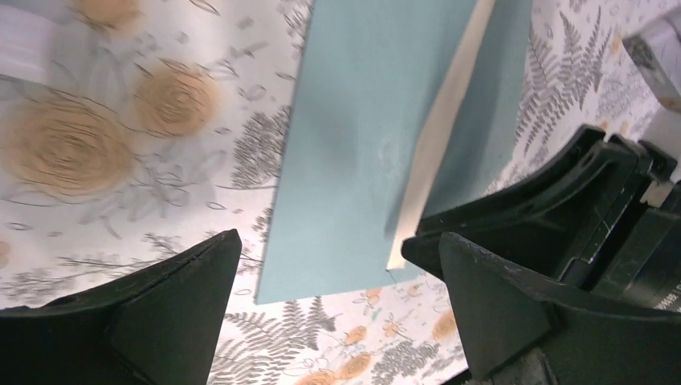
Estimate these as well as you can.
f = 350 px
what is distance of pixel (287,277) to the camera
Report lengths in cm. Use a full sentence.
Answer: Pixel (287,277) sits 20.9 centimetres from the camera.
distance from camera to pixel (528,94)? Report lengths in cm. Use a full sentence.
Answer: Pixel (528,94) has a depth from the camera of 24.2 centimetres.
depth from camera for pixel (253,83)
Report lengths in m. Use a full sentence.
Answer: The camera sees pixel (253,83) at a depth of 0.150 metres.
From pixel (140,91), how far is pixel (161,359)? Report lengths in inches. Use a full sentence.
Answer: Taking depth into account, pixel (140,91) and pixel (161,359) are 3.9 inches apart.
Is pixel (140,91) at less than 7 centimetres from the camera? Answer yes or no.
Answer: No.
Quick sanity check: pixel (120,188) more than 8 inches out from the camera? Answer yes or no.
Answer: No.
